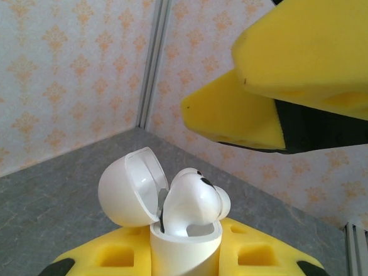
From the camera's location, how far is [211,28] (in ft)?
2.37

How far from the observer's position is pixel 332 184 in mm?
675

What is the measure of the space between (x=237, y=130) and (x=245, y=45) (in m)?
0.07

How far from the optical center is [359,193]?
2.134 ft

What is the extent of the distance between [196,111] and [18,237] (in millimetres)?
445

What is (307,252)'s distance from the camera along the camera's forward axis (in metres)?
0.54

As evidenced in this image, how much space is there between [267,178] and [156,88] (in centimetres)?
47.7

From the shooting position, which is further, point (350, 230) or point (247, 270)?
point (350, 230)

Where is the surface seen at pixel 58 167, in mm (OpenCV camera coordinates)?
(-307, 71, 595)

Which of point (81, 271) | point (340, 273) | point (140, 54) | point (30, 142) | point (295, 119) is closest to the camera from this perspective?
point (81, 271)

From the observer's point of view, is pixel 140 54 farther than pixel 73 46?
Yes

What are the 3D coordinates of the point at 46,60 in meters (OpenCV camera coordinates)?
(-0.301, -0.172, 0.537)

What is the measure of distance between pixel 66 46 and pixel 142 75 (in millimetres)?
309

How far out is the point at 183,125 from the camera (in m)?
0.86

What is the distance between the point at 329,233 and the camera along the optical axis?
623 mm

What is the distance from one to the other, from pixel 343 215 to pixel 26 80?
86.6 centimetres

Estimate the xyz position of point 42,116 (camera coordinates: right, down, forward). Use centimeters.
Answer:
(-33.8, -5.2, 58.5)

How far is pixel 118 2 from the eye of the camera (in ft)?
2.09

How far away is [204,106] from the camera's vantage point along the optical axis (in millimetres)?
127

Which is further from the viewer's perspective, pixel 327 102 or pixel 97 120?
pixel 97 120

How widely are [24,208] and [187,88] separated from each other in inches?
22.03

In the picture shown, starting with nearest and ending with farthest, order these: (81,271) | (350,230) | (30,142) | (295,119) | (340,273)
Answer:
1. (81,271)
2. (295,119)
3. (340,273)
4. (30,142)
5. (350,230)

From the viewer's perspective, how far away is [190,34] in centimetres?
75.8
